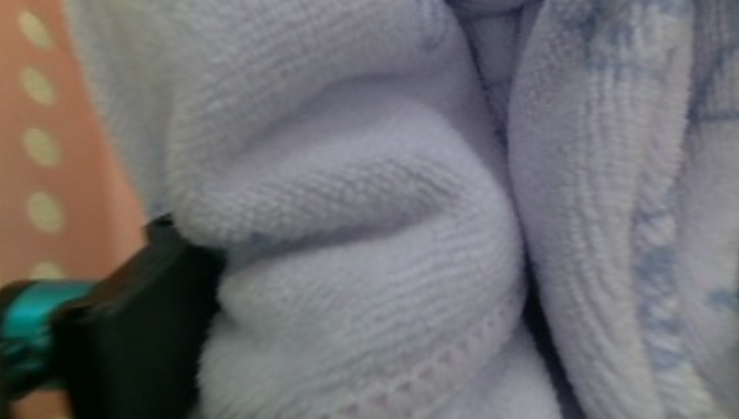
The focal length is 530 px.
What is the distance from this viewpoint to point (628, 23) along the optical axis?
0.066 metres

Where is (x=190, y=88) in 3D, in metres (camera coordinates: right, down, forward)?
(-0.022, -0.015, 0.067)

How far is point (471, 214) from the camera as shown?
0.069 metres

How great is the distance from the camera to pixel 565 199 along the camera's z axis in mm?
71

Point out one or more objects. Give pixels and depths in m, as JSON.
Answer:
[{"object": "towel", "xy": [374, 231], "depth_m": 0.069}]

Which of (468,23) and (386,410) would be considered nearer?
(386,410)

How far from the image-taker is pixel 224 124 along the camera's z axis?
0.068 m

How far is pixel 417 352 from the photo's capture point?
63mm

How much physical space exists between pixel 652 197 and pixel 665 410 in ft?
0.097

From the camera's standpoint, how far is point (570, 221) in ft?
0.232

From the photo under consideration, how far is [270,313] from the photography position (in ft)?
0.225

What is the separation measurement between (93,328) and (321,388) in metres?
0.028

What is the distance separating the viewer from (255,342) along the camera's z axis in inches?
2.81

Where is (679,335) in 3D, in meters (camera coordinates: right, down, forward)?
(0.044, 0.018, 0.072)

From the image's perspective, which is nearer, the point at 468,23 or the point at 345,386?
the point at 345,386

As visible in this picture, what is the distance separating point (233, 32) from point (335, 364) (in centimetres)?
4.2

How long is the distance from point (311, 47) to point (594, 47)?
0.122 feet
